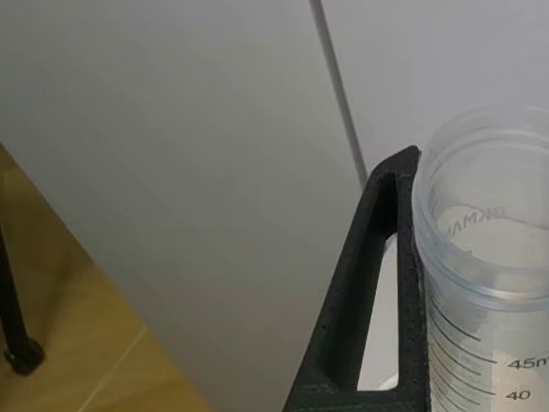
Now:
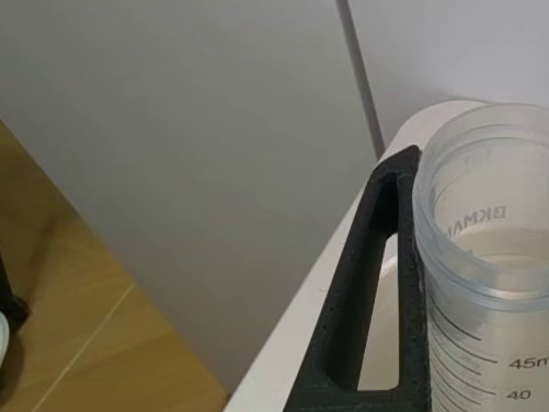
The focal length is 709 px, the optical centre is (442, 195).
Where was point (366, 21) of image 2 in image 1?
[368, 142]
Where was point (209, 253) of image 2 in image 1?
[223, 312]
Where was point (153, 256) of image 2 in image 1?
[170, 311]
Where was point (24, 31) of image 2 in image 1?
[66, 120]
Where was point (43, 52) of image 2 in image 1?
[81, 138]
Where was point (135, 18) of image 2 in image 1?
[168, 120]
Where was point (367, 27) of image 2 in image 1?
[369, 146]
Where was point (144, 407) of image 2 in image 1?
out of view
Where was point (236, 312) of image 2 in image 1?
[245, 364]
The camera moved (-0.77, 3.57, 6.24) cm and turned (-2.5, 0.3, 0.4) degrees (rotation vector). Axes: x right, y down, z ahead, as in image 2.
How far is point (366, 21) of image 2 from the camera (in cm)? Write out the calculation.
In image 1: (368, 142)
Lens distortion: small
Without the rotation = (368, 142) rotated by (2.5, -0.3, -0.4) degrees = (363, 111)
Parallax in y = 111 − 21 = 90 px
Pixels from centre = 111 − 195 = -84 px
Depth = (focal length × move down − pixels from centre × move ahead) / parallax = (709 × 3.57 − (-84) × 6.24) / 90 = (2531.13 − (-524.16)) / 90 = 3055.29 / 90 = 33.9 cm
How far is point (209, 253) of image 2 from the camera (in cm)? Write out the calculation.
In image 1: (223, 312)
Lens distortion: small
Without the rotation = (223, 312) rotated by (2.5, -0.3, -0.4) degrees = (221, 282)
Parallax in y = 282 − 253 = 29 px
Pixels from centre = 282 − 195 = 87 px
Depth = (focal length × move down − pixels from centre × move ahead) / parallax = (709 × 3.57 − 87 × 6.24) / 29 = (2531.13 − 542.88) / 29 = 1988.25 / 29 = 68.6 cm
